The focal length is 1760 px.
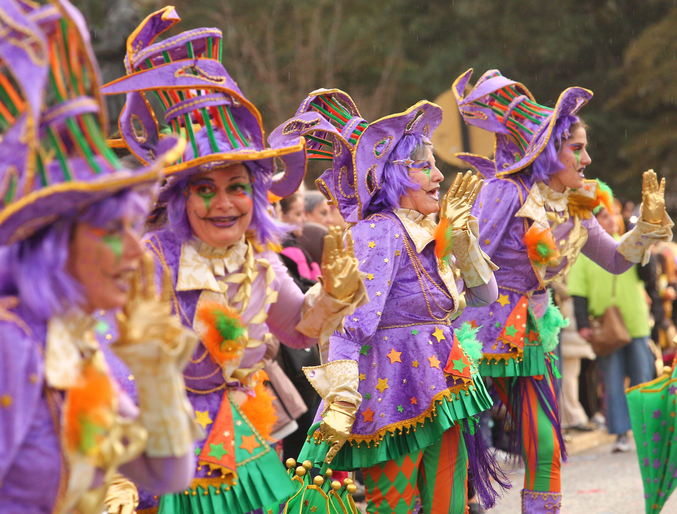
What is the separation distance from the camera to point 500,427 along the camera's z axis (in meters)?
11.9

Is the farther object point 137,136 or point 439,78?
point 439,78

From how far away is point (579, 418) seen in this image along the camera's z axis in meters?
16.6

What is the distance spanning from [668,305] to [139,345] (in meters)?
14.2

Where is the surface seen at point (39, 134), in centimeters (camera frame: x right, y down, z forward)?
(-66, -27, 387)

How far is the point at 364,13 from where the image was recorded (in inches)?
1538

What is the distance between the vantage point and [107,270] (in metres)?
3.99

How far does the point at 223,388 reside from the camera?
239 inches

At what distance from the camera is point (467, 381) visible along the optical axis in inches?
301

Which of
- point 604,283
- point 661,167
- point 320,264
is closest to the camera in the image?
point 320,264

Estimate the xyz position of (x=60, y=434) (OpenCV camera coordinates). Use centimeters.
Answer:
(-63, 40, 399)

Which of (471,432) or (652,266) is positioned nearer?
(471,432)

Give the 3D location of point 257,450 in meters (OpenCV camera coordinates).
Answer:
(-0.28, 0.66, 6.03)

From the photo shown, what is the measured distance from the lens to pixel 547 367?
31.1ft

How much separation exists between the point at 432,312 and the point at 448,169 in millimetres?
28443

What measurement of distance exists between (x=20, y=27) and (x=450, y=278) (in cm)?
416

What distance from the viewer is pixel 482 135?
1437 centimetres

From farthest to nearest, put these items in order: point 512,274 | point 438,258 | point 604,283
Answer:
point 604,283 > point 512,274 > point 438,258

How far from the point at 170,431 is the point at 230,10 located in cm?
3161

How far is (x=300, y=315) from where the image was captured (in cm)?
645

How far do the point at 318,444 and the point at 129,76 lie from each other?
80.0 inches

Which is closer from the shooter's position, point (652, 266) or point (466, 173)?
point (466, 173)

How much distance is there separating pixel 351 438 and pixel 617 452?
836cm
